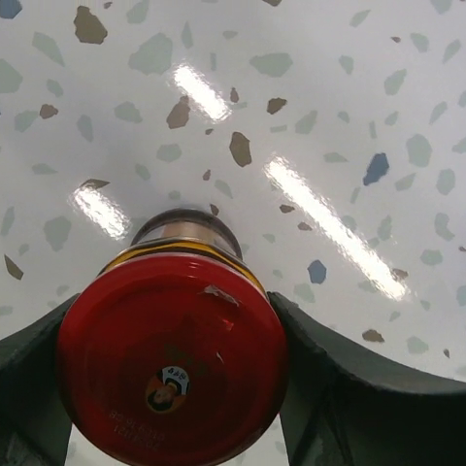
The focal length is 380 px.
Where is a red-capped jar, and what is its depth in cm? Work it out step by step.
Pixel: (172, 351)
Edges: (66, 406), (266, 297)
Apparent span = sqrt((266 - 66)**2 + (406 - 297)**2) = 228 px
Physical span ~ 6.5 cm
Distance from the camera = focal length * physical span / apparent span = 380 * 6.5 / 228 = 10.8 cm
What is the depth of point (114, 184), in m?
0.235
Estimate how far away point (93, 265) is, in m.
0.244
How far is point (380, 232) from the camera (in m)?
0.239
